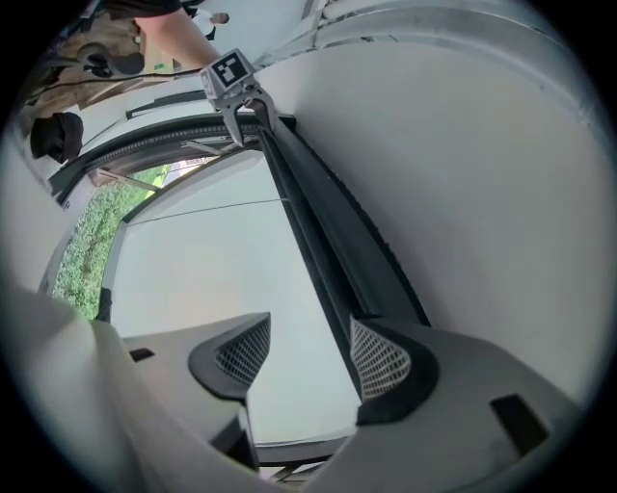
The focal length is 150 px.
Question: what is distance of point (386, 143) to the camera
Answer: About 7.6 in.

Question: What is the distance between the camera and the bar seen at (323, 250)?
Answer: About 7.1 in.

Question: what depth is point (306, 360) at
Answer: About 8.2 in.

